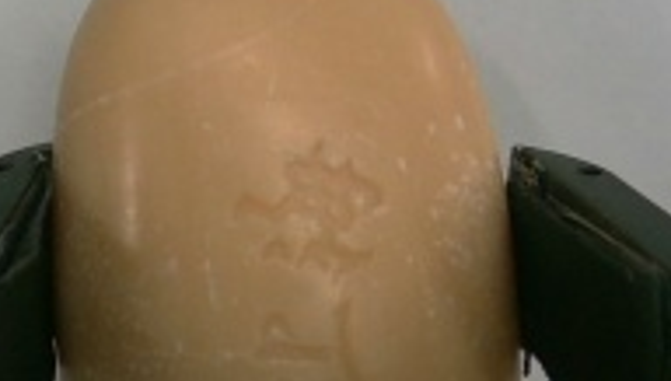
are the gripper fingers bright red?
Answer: no, the gripper fingers are dark, close to black.
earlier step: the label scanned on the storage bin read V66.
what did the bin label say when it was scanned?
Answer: V66
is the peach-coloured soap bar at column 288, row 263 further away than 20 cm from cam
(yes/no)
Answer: no
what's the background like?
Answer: it's a plain light grey surface.
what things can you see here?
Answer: a smooth tan object with engraved markings, two gripper fingers
